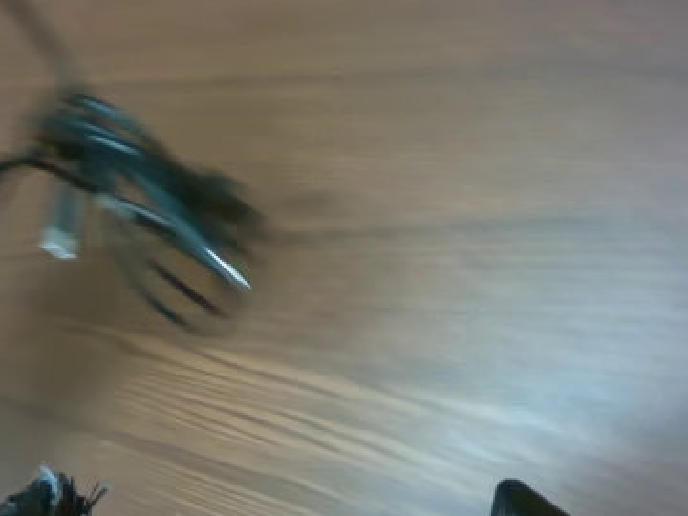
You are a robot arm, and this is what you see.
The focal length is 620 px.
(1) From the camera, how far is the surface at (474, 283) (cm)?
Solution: 38.2
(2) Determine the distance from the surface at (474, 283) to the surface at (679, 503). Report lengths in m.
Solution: 0.154
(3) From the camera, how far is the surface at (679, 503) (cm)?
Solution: 31.9
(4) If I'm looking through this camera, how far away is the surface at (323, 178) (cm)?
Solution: 43.7
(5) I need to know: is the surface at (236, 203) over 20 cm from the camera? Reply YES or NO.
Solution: YES
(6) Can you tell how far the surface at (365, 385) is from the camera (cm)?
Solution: 38.9
